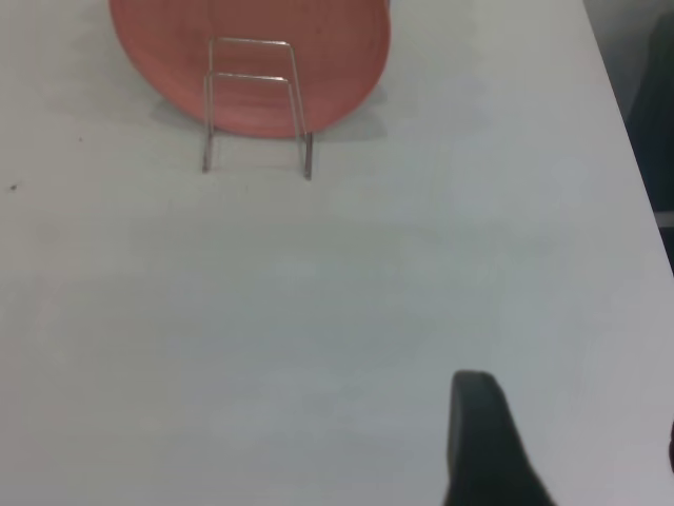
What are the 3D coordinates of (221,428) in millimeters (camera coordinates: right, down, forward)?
(-73, 113, 425)

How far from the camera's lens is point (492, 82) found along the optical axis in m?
0.599

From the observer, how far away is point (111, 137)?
1.802 ft

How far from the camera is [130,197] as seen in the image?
518 millimetres

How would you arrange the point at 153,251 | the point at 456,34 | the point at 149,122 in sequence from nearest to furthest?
the point at 153,251, the point at 149,122, the point at 456,34

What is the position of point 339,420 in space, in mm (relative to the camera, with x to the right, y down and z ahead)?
(5, 109, 431)

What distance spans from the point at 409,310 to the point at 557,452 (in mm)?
137

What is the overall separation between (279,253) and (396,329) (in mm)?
108

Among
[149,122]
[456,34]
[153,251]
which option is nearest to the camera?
[153,251]

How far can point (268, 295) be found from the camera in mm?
477

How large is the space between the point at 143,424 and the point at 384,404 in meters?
0.161

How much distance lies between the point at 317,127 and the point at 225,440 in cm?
26.2

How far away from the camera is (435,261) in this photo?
19.57 inches

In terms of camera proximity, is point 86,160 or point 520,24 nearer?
point 86,160

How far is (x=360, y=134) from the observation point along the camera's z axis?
562mm

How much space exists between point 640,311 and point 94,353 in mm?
398

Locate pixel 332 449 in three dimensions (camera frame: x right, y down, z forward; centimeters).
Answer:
(0.1, 12.5, 42.1)

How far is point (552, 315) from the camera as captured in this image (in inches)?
18.79

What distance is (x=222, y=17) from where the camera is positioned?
1.674 ft

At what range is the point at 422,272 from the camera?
49.2 cm

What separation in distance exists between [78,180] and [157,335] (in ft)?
0.520

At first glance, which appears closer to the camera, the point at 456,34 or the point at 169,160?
the point at 169,160

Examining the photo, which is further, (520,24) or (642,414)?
(520,24)
